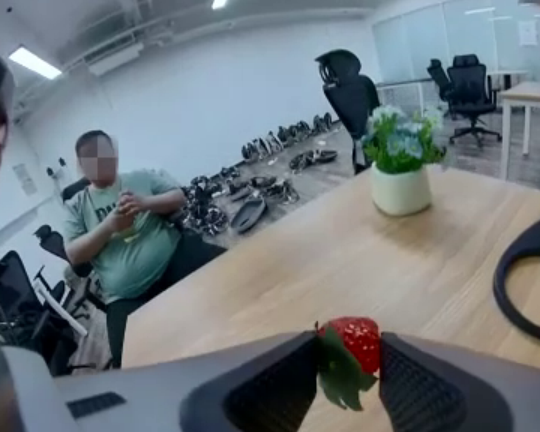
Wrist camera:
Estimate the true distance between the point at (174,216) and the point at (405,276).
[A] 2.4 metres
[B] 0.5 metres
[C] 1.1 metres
C
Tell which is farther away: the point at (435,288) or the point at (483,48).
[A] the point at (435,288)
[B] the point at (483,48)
B
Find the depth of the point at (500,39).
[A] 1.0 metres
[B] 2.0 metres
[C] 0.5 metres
B
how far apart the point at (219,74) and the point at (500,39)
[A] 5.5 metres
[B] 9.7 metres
A
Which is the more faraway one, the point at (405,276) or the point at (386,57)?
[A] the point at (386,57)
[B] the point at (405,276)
A
